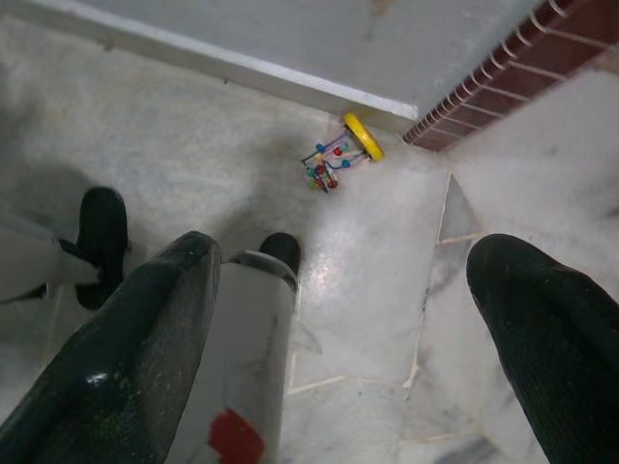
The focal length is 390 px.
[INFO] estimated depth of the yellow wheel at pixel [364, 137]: 574 mm.
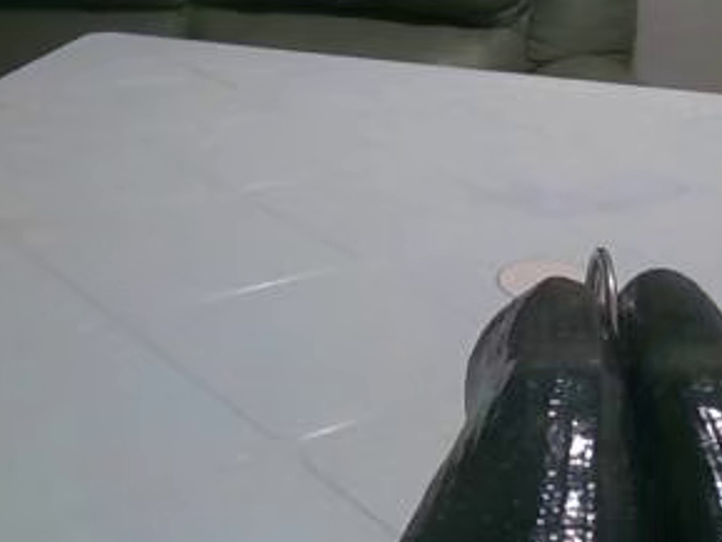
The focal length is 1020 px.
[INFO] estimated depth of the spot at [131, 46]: 917 mm.
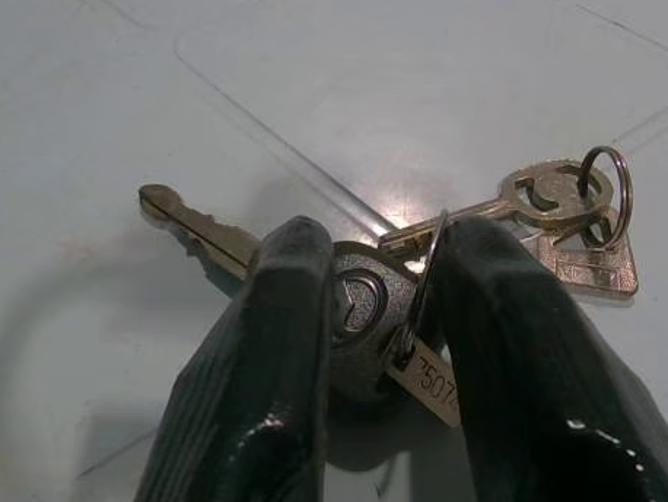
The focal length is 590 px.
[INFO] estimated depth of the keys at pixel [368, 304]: 103 mm.
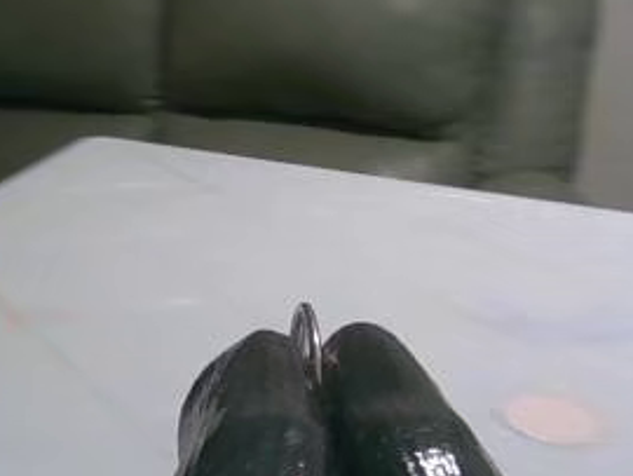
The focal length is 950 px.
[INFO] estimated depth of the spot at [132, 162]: 854 mm.
